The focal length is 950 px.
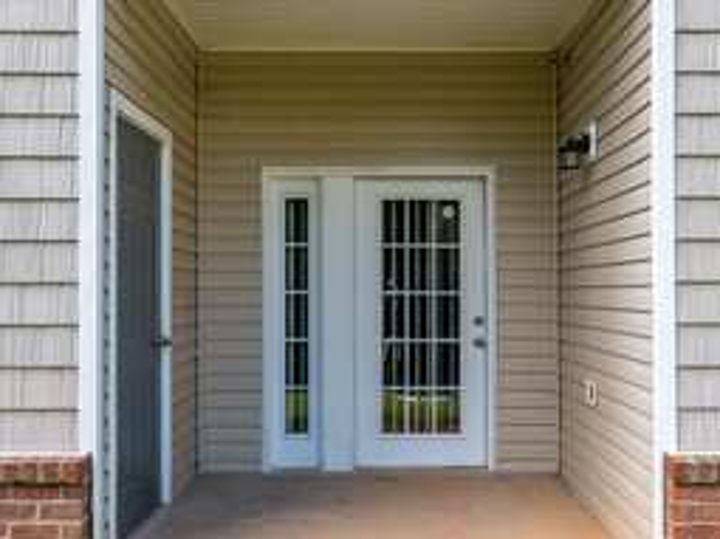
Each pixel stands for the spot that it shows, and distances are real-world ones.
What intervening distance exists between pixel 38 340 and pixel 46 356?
78mm

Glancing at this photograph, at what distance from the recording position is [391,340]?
6.41 metres

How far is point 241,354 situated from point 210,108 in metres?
1.65

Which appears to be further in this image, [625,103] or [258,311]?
[258,311]

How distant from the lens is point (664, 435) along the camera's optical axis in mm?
3863

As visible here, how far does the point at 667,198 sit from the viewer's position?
3.93 metres

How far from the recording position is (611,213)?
4.77m

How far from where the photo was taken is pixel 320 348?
6.37 metres

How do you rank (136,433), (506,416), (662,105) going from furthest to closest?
(506,416)
(136,433)
(662,105)

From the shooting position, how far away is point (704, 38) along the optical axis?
13.0 feet

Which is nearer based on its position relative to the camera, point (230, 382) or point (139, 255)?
point (139, 255)

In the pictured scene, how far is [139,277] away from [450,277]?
232 centimetres

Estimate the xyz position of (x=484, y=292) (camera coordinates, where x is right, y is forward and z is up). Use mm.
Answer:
(826, 6337, -157)

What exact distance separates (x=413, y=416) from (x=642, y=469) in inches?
94.0

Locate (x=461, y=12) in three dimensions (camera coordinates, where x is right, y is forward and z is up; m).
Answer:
(0.57, 5.45, 1.45)

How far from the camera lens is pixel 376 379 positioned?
20.9 feet

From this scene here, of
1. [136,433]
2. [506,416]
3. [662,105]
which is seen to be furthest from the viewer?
[506,416]

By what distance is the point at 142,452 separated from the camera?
191 inches

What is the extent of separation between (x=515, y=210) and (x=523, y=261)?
1.11ft

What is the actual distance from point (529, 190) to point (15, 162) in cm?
347

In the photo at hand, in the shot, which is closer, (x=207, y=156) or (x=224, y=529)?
(x=224, y=529)

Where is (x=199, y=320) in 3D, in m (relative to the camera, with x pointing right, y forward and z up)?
(-1.08, 6.28, -0.34)

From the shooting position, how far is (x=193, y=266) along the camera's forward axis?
619 cm
